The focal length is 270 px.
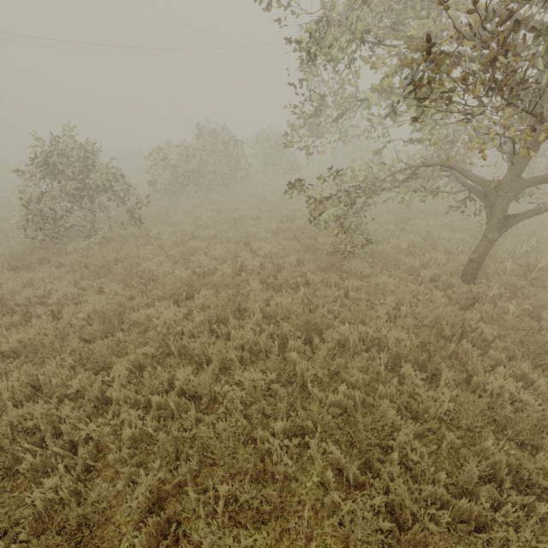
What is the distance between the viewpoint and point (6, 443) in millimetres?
3322

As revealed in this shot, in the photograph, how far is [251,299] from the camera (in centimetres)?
637

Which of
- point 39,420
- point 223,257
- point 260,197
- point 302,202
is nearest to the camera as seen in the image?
point 39,420

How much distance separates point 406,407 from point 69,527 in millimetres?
4265

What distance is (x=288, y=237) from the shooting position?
9.37m

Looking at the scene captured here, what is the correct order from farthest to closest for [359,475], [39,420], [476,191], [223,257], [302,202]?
[302,202] → [223,257] → [476,191] → [39,420] → [359,475]

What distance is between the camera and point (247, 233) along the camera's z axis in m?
9.22

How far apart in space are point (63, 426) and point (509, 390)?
20.8 feet

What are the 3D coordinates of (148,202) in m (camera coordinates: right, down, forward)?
(-4.70, -2.68, 10.27)

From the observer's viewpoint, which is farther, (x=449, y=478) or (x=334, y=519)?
(x=449, y=478)

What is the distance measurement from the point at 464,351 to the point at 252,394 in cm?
370

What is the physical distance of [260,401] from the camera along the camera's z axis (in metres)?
4.18

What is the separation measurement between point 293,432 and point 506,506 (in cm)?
228

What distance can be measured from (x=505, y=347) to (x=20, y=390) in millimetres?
8103

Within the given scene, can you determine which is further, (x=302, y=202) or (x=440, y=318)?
(x=302, y=202)

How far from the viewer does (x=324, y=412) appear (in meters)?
3.77

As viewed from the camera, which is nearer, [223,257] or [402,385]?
[402,385]

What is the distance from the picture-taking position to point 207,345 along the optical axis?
15.7 ft

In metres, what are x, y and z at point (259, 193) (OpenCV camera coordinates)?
(-0.83, -4.49, 15.21)

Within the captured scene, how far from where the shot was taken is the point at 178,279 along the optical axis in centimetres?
675

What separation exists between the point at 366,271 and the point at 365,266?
0.56 m

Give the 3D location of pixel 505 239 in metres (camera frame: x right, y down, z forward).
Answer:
(6.80, -1.02, 8.05)

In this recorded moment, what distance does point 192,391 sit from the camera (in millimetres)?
4383
